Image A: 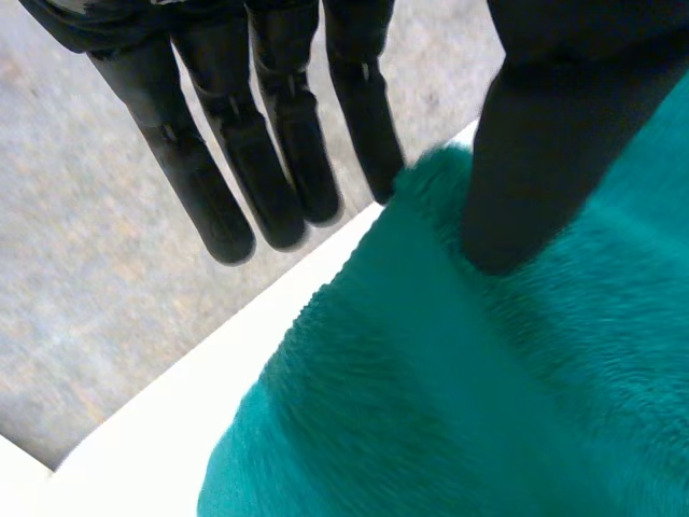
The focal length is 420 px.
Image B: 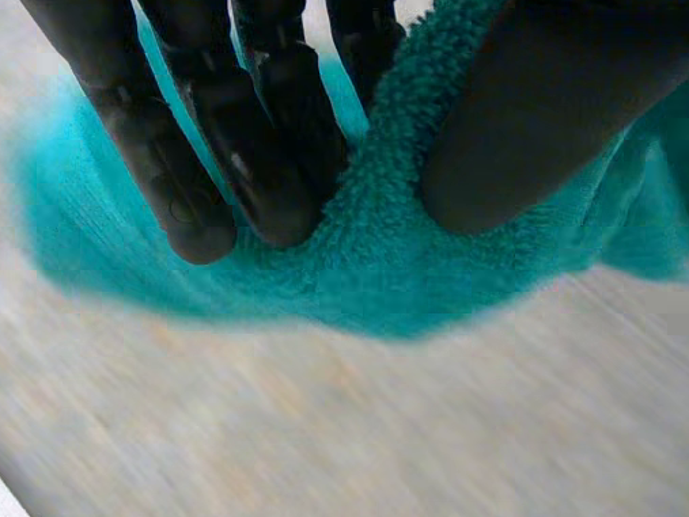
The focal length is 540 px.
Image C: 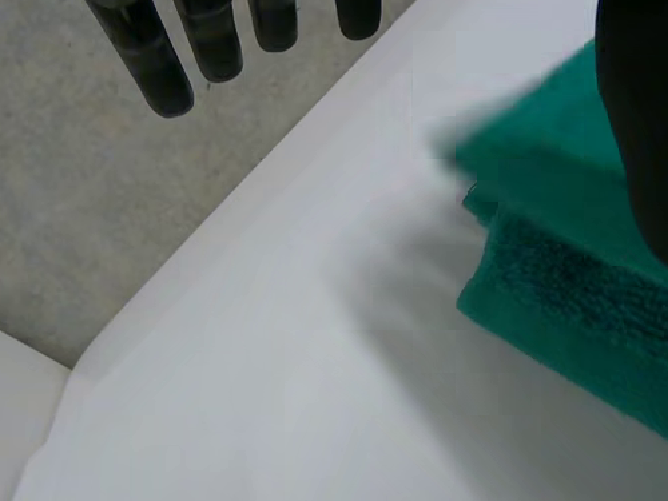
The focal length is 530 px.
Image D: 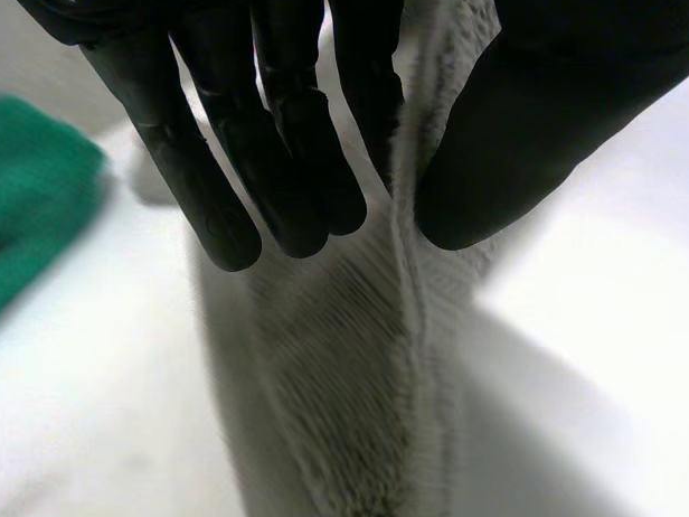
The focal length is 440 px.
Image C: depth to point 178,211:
24.6 in.
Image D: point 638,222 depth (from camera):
7.6 in.
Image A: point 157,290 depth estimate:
23.4 in.
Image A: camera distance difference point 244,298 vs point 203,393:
6.3 in.
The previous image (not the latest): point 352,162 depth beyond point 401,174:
2.9 in.
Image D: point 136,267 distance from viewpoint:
11.0 in.
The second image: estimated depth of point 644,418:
20.2 in.
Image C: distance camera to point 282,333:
11.7 in.
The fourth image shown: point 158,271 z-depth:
10.7 in.
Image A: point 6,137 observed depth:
19.7 in.
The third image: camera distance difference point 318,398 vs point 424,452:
2.2 in.
